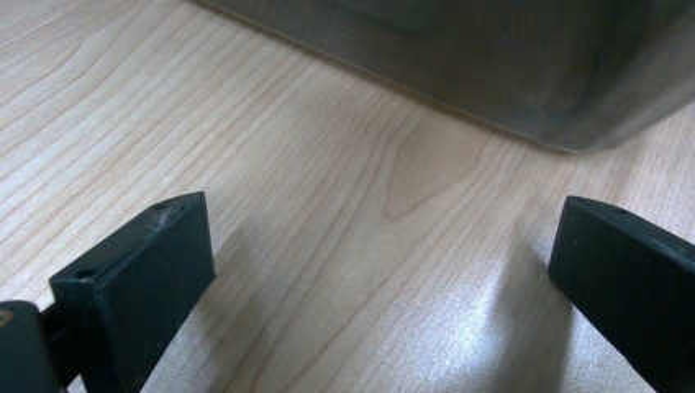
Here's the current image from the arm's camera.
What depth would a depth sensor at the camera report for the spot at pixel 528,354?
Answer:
8.8 cm
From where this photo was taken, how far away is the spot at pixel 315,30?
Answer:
13.2 cm
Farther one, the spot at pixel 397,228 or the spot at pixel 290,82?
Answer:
the spot at pixel 290,82
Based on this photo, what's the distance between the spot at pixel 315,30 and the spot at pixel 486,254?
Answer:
9.9 cm
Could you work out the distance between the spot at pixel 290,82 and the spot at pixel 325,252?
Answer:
6.3 cm
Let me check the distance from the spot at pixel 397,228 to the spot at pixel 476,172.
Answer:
3.2 cm
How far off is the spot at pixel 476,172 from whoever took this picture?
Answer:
11.0 cm
